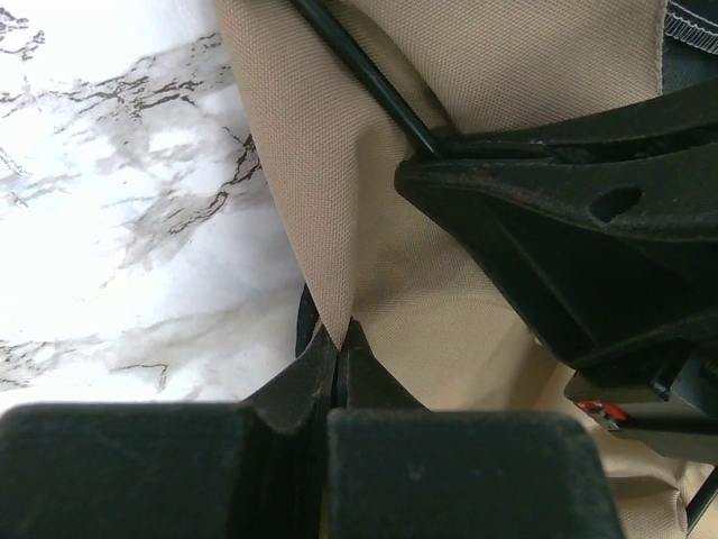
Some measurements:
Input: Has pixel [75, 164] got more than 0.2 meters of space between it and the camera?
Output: No.
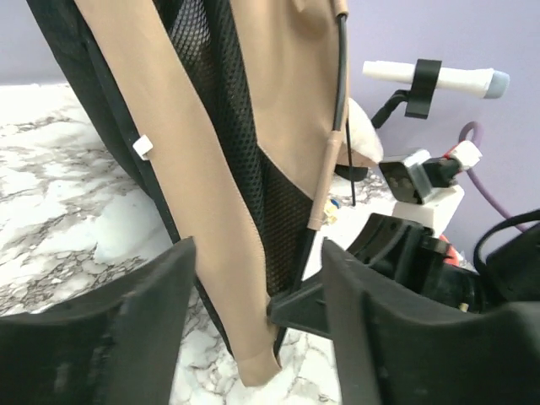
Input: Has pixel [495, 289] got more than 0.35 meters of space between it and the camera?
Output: No.
